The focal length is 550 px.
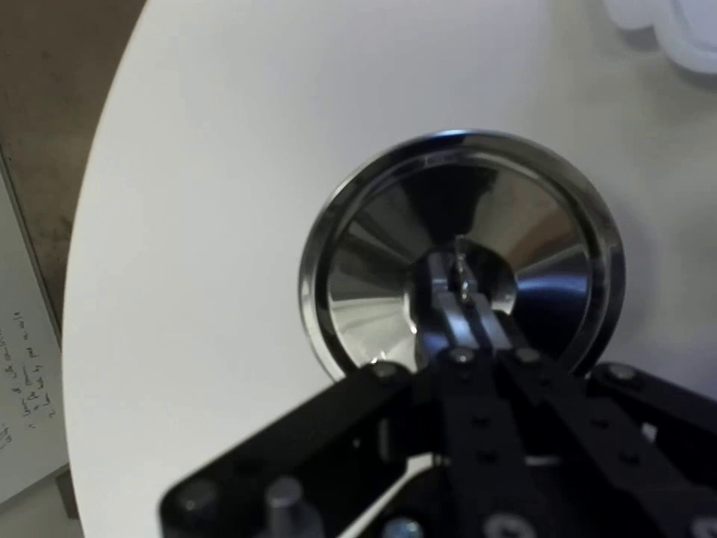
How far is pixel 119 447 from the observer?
0.35m

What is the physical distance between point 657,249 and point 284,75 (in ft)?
0.55

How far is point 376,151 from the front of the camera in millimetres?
232

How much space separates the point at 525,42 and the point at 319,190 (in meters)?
0.10

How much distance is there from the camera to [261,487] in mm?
87

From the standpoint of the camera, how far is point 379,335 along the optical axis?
0.604ft

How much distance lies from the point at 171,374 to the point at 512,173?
9.30 inches

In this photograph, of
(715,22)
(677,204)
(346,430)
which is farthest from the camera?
(677,204)

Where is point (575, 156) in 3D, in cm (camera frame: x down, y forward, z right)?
(-4.1, 20.2, 8.0)

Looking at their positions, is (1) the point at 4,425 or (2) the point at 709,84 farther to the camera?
(1) the point at 4,425

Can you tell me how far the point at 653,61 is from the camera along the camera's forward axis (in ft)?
0.60

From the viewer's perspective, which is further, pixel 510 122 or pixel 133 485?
pixel 133 485

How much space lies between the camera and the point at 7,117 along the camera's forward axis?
56.17 inches

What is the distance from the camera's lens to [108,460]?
0.36 metres

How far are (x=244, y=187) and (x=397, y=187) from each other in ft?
0.38

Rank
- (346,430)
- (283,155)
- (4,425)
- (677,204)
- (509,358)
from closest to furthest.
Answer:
(346,430), (509,358), (677,204), (283,155), (4,425)

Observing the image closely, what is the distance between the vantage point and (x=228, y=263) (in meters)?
0.28

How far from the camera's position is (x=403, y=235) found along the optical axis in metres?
0.17

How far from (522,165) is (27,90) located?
5.109ft

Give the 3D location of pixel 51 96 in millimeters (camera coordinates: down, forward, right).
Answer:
(-427, 1356, -757)

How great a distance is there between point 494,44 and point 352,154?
0.235ft

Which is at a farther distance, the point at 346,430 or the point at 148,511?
the point at 148,511

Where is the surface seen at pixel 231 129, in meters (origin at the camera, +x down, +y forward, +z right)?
(-0.066, 0.259, -0.060)
